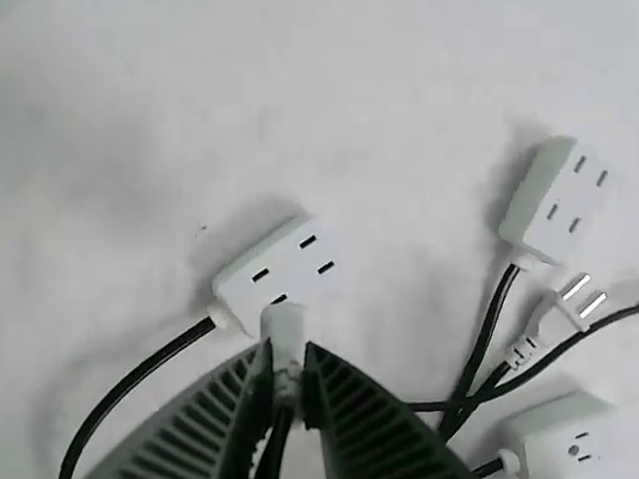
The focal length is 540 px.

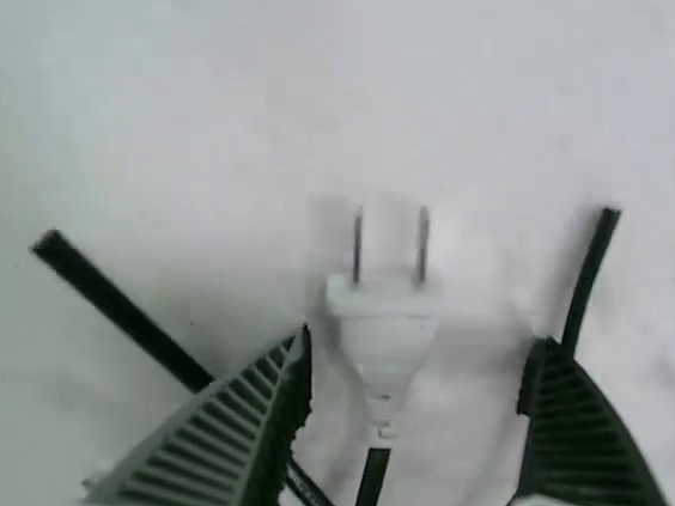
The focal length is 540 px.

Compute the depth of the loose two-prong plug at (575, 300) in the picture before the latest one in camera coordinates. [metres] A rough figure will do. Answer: 0.25 m
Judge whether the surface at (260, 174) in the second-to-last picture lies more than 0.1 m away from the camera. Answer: Yes
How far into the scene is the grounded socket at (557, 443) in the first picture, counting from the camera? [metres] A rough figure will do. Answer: 0.23 m
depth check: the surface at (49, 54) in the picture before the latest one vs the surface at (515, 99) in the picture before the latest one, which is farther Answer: The surface at (515, 99) in the picture before the latest one
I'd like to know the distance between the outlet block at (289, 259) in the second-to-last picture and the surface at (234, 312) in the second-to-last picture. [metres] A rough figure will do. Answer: 0.03 m
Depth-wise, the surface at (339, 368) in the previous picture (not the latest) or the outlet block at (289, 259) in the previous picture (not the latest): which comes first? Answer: The surface at (339, 368) in the previous picture (not the latest)
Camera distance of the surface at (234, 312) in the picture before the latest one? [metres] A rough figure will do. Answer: 0.20 m
